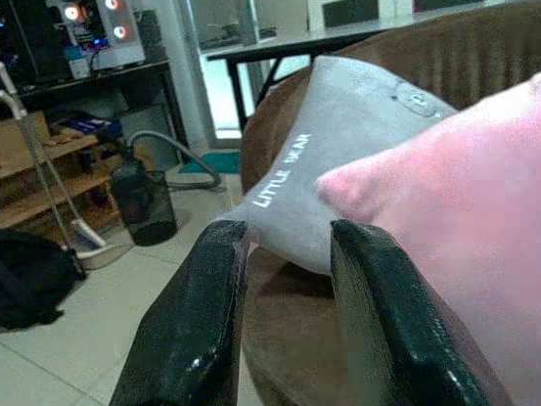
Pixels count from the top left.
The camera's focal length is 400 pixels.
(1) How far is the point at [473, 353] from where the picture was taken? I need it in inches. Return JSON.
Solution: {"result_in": 3}
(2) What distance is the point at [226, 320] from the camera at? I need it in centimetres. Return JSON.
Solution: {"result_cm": 6}
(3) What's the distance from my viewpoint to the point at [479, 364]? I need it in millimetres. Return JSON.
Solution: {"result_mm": 68}
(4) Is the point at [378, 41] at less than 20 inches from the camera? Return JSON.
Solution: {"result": false}
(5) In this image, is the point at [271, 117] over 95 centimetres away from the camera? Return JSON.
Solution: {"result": false}
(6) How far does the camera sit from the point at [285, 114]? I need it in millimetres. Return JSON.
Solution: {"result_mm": 737}
